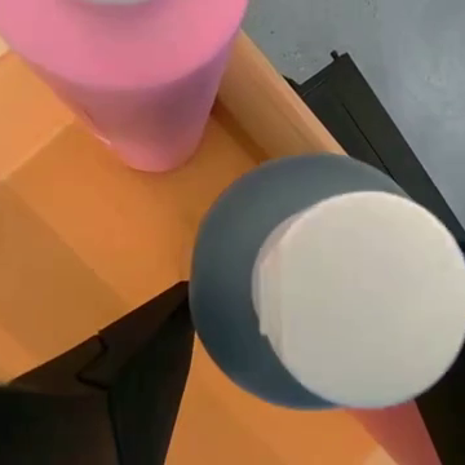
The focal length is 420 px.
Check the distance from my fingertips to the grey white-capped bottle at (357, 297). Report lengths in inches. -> 2.1
